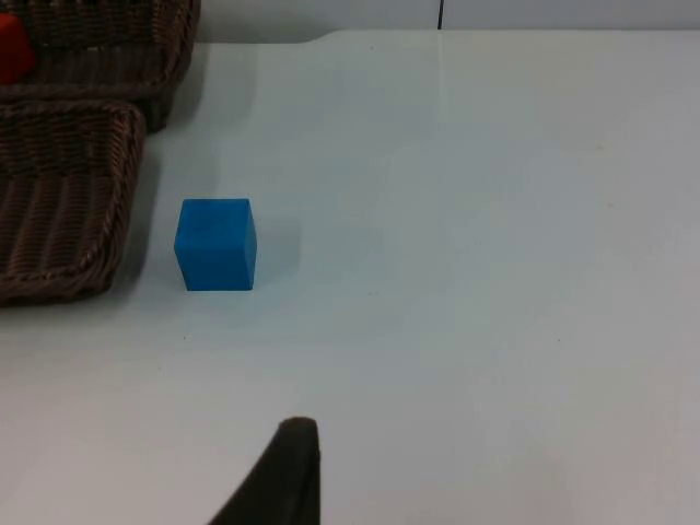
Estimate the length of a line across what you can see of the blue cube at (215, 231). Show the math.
Actual size ≈ 6.7 cm
Edges: (215, 199), (215, 290)
Apparent size = 290 − 199 = 91 px
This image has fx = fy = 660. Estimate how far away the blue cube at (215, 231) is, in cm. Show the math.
Depth = focal length × actual size ÷ apparent size = 660 × 6.7 ÷ 91 = 48.6 cm
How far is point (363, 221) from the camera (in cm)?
54.7
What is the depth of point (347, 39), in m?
0.723
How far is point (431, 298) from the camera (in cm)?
49.5
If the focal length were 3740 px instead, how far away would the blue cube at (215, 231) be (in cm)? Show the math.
Depth = focal length × actual size ÷ apparent size = 3740 × 6.7 ÷ 91 = 275.4 cm
